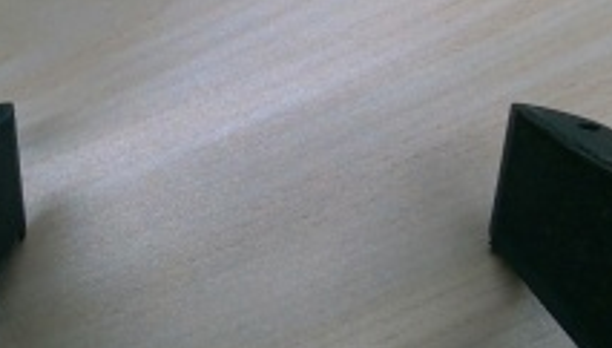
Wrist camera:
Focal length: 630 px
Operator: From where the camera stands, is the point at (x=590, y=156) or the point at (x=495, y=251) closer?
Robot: point at (x=590, y=156)
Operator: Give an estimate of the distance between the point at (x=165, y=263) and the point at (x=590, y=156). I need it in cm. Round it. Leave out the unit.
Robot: 6
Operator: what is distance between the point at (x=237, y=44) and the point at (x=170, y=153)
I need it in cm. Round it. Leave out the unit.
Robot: 3
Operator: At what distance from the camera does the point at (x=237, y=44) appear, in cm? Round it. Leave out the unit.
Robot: 12
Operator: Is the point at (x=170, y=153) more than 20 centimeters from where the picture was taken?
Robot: No
